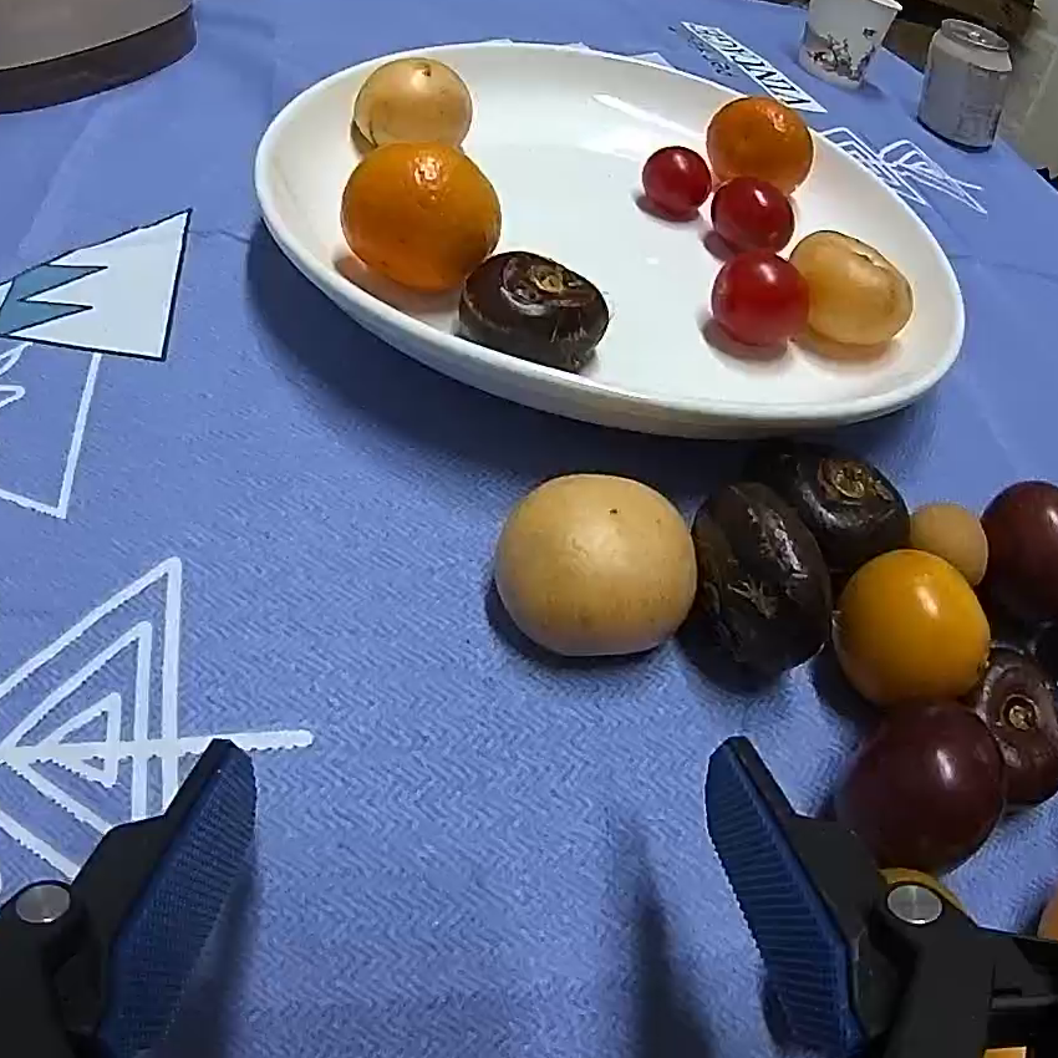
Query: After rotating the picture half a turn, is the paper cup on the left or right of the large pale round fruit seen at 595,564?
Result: left
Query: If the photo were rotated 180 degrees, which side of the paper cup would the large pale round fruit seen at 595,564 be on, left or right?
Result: right
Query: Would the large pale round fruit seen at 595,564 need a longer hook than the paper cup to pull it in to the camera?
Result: no
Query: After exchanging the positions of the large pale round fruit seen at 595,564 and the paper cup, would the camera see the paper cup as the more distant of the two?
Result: no
